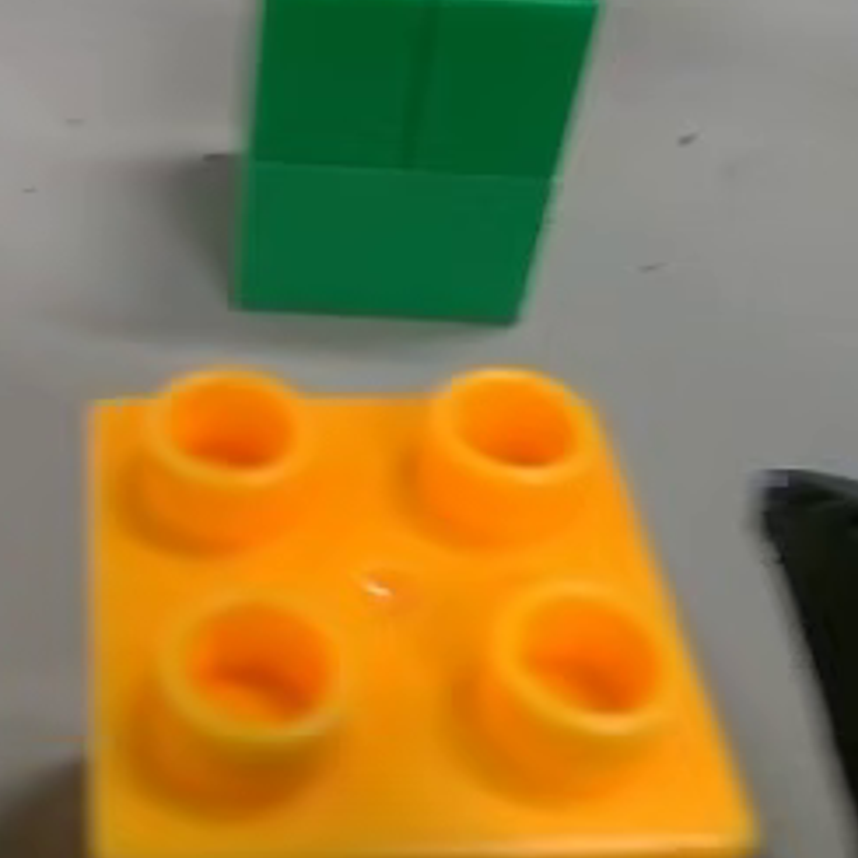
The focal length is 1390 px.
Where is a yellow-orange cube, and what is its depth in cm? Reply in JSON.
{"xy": [418, 814], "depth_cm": 6.8}
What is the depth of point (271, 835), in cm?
6.7
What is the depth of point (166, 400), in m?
0.083
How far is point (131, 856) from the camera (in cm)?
6.6
